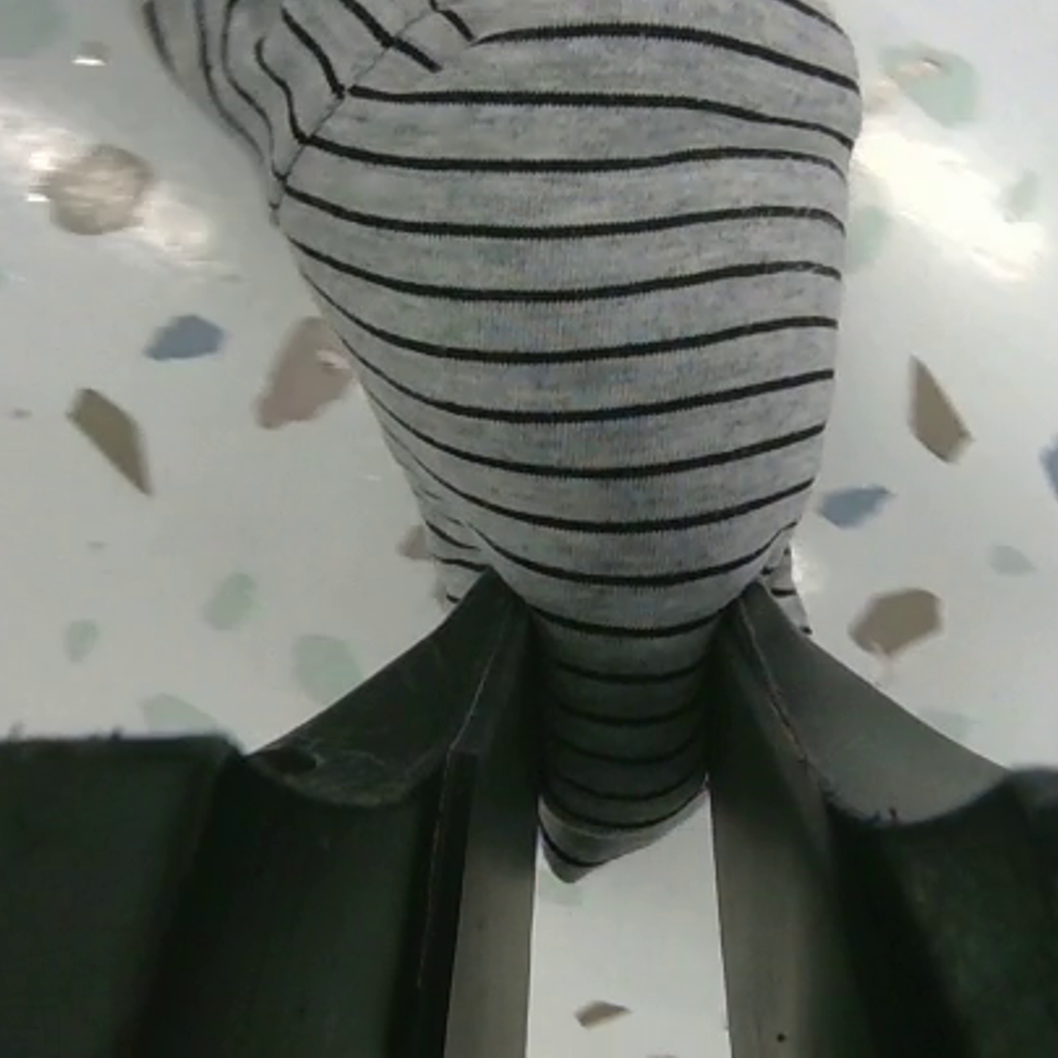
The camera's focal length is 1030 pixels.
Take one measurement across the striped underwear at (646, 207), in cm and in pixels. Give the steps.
True size: about 6.2 cm
Edge pixels: (351, 351), (861, 103)
Apparent size = sqrt((861 - 351)^2 + (351 - 103)^2) = 567 px
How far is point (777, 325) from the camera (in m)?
0.106
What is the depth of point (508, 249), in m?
0.099
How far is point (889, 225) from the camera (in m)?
0.160
